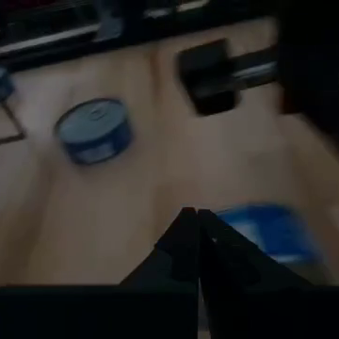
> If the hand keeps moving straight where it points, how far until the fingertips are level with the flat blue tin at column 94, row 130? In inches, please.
approximately 8.8 inches
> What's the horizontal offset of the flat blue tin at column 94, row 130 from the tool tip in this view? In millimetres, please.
left 96 millimetres
